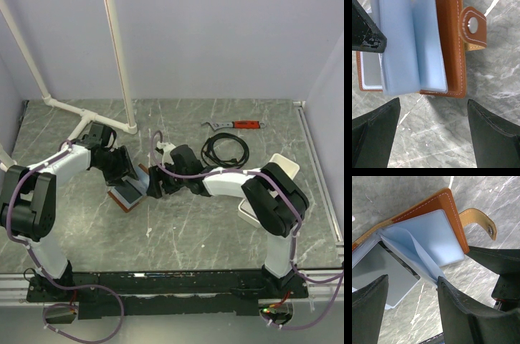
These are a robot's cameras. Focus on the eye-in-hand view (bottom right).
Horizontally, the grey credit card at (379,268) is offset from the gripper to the left.
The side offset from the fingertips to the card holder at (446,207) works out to 3 cm to the right.
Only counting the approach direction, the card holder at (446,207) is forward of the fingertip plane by 4 cm.
